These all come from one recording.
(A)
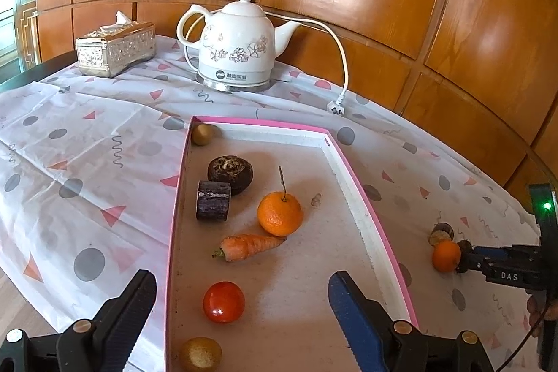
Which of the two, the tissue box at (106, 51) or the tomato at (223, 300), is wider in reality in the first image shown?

The tissue box.

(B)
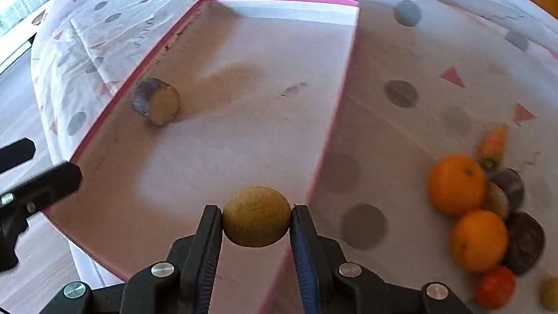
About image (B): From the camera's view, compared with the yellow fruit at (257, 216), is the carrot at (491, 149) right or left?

Right.

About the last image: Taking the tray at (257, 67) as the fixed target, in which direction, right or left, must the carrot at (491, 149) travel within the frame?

Left.

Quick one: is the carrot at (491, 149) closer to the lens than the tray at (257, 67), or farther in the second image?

Closer.

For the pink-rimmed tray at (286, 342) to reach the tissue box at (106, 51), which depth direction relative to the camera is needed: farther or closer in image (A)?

Farther.

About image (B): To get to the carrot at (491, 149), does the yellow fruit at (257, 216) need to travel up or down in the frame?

Up.

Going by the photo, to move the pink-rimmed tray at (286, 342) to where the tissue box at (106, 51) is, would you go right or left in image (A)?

Left.

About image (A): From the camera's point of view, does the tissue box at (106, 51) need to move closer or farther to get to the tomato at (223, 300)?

Closer.

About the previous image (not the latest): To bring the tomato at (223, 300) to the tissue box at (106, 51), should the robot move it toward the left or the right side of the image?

Left.

